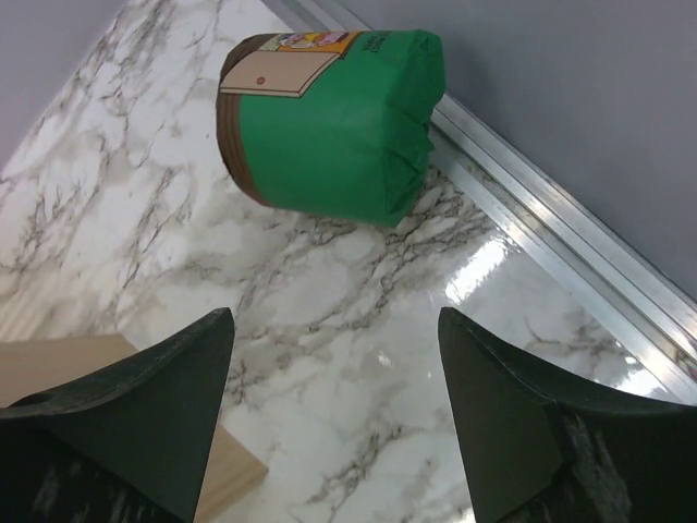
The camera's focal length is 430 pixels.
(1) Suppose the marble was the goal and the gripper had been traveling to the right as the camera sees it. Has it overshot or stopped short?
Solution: overshot
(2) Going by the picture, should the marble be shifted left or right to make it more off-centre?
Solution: left
